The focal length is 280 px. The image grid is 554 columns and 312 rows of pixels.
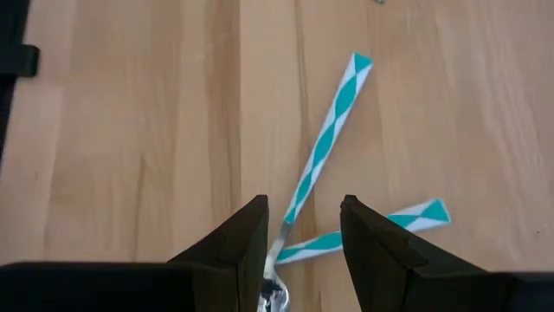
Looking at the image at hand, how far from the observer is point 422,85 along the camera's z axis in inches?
7.34

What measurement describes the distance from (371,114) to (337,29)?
0.226ft

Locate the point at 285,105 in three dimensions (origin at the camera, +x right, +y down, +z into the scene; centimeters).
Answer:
(0.5, -3.6, 19.5)

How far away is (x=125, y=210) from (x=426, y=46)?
0.235 m

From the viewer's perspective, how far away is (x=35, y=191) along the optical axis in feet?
0.667

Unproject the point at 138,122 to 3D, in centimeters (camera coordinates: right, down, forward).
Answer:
(-10.3, -2.6, 20.6)

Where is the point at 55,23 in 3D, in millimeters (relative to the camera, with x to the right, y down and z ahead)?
(-189, -114, 236)

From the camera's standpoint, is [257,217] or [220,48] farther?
[220,48]

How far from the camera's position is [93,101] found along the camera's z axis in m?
0.214

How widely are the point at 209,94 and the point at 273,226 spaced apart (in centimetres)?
10.4

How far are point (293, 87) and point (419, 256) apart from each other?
153 millimetres

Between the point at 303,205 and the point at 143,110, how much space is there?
0.137 m

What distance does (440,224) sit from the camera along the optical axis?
164mm

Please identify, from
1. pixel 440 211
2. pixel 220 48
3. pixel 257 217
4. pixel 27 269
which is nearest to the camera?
pixel 27 269

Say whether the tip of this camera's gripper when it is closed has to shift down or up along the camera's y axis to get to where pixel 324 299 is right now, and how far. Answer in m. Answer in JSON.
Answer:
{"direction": "down", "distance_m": 0.065}

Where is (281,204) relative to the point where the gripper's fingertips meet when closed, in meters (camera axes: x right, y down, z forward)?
(-0.009, 0.012, 0.071)

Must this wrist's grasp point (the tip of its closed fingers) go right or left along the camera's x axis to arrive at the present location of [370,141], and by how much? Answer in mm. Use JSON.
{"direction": "right", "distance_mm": 49}

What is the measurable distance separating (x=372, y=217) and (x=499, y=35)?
18.8cm

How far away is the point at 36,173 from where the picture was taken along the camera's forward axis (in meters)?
0.207

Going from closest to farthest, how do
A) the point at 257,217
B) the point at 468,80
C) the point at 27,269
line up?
the point at 27,269 < the point at 257,217 < the point at 468,80

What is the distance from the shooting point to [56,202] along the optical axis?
0.200m

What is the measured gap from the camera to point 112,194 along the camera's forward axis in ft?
0.642

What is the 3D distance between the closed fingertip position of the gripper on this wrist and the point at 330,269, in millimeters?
79

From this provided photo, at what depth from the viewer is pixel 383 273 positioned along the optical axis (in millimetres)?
72

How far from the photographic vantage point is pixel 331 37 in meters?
0.202

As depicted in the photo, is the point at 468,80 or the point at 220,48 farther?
the point at 220,48
